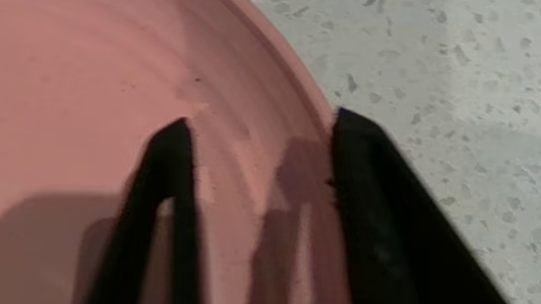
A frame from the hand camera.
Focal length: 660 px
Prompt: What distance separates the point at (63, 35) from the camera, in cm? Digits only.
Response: 16.0

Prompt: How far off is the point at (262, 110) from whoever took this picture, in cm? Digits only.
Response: 15.2

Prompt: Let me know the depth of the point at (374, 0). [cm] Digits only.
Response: 17.6

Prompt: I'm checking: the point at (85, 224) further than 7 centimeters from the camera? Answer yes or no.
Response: Yes

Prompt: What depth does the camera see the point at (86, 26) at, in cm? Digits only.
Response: 16.0

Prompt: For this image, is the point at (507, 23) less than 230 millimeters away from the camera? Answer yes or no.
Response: Yes

